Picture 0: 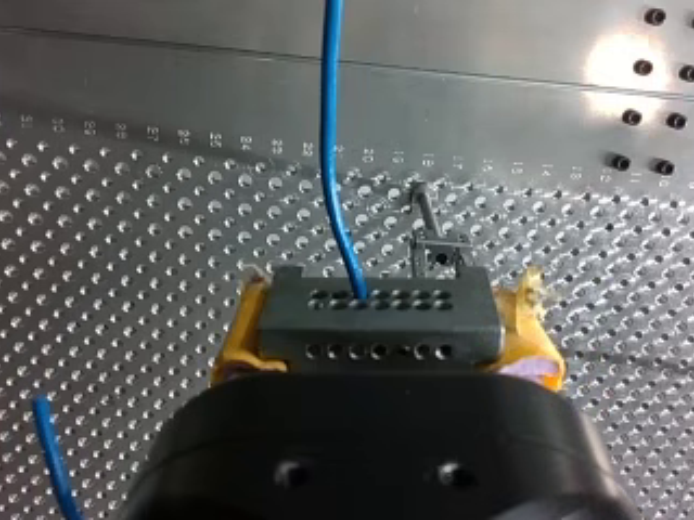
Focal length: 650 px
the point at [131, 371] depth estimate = 492 mm
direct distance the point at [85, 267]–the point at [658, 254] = 402 mm
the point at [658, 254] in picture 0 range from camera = 449 mm
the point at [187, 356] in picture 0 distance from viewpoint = 487 mm
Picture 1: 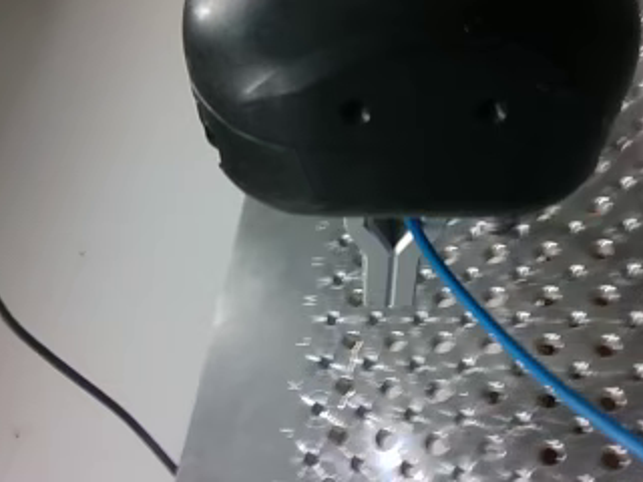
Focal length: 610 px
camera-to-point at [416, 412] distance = 238 mm
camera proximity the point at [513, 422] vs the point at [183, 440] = the point at [513, 422]
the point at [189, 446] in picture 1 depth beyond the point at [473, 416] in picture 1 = 40 mm
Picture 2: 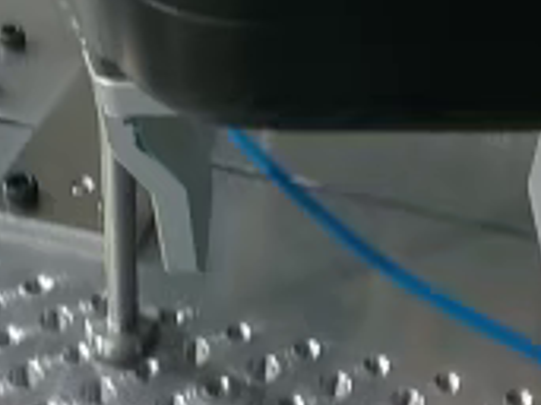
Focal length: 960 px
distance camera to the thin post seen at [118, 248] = 247 mm
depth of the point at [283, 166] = 332 mm
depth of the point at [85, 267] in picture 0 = 464 mm
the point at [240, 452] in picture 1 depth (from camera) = 259 mm
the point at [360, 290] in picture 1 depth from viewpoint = 275 mm
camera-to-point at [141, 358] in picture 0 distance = 487 mm
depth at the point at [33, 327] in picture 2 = 273 mm
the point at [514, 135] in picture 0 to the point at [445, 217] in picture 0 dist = 71 mm
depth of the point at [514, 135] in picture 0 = 422 mm
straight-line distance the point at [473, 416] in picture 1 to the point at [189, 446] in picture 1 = 125 mm
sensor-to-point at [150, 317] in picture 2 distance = 278 mm
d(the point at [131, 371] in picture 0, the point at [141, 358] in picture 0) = 14 mm
